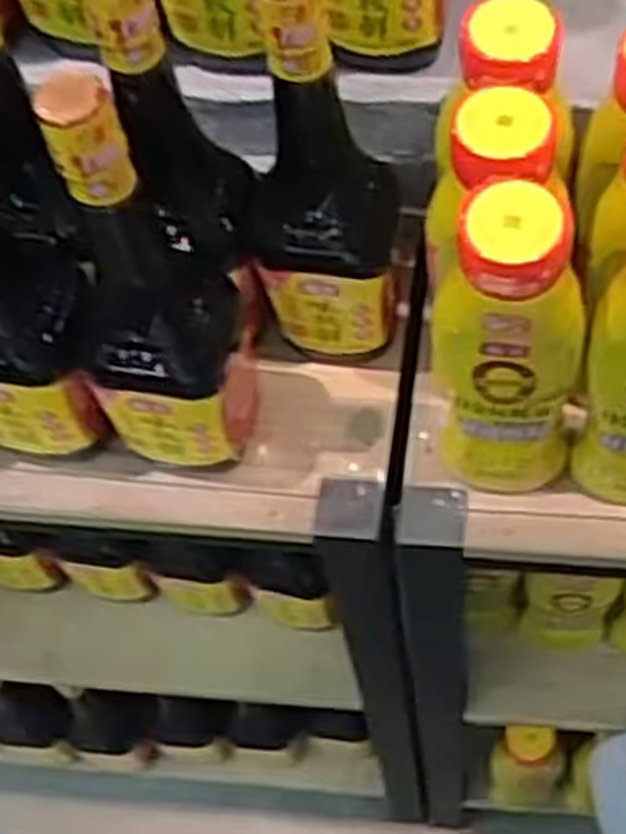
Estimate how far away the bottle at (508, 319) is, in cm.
60.7
